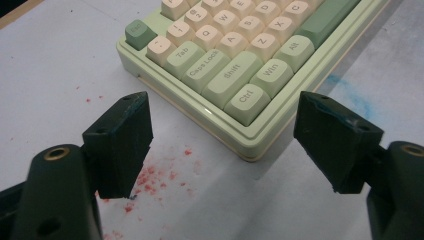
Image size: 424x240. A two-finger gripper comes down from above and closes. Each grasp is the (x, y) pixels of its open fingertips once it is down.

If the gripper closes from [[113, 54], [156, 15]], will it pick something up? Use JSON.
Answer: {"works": true}

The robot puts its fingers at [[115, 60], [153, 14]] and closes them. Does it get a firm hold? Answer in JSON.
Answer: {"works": true}

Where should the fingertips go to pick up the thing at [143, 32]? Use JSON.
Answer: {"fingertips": [[122, 51], [155, 22]]}

